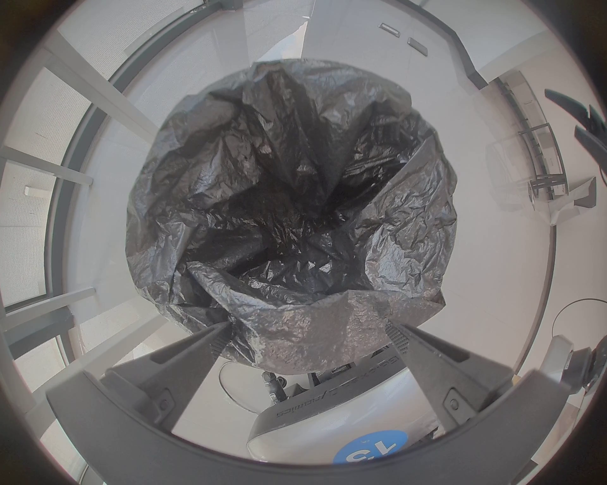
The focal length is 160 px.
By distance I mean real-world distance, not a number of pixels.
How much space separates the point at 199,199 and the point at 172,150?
4.0 centimetres

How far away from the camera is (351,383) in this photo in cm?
16.1

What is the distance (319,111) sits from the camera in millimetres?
85

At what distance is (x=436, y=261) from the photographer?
105 millimetres

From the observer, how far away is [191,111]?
7.7 centimetres

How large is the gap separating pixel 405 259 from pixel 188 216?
163mm

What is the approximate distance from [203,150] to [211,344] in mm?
122

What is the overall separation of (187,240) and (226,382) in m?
0.447

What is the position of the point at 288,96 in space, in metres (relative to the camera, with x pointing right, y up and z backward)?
(-0.010, 0.095, -0.083)

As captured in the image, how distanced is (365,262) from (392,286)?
1.08 inches

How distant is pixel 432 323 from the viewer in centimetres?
36.4

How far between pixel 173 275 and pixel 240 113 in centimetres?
11.9

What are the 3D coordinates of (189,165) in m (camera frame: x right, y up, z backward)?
(-0.081, 0.054, -0.094)

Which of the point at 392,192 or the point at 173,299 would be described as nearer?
the point at 173,299

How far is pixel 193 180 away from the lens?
99 millimetres

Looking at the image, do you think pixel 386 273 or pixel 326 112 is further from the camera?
pixel 386 273

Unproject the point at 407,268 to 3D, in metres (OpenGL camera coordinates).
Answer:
(0.079, -0.020, -0.110)

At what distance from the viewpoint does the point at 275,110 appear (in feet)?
0.299

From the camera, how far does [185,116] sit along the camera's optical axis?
77 millimetres

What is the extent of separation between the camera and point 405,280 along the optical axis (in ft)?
0.358

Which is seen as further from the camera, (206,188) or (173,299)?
(206,188)
